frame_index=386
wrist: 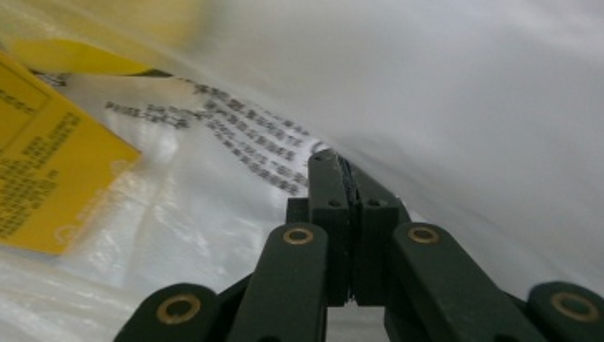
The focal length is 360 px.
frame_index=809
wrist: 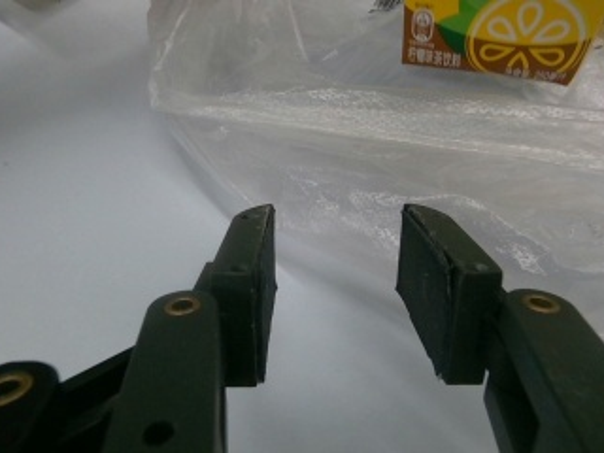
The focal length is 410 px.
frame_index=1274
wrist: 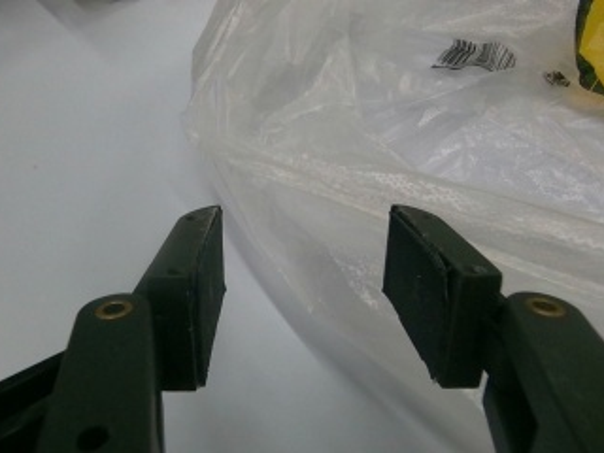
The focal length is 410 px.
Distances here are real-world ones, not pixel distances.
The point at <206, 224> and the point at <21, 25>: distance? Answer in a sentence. The estimated distance from the point at <21, 25> to the point at <206, 224> is 28.6 cm.
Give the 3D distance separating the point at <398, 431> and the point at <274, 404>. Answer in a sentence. The straight-line distance between the point at <398, 431> and the point at <274, 404> is 4.0 cm.
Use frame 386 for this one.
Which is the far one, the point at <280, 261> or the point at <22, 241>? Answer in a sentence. Seen from the camera, of the point at <280, 261> and the point at <22, 241> the further one is the point at <22, 241>.
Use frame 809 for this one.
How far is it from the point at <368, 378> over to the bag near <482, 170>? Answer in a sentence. The segment joining the point at <368, 378> and the bag near <482, 170> has a length of 8.8 cm.
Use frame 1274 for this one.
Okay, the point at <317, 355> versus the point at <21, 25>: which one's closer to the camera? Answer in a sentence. The nearer to the camera, of the point at <317, 355> and the point at <21, 25>, is the point at <317, 355>.
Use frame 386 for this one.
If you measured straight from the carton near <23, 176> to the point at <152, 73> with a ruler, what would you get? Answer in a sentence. The carton near <23, 176> and the point at <152, 73> sit about 5.1 cm from each other.
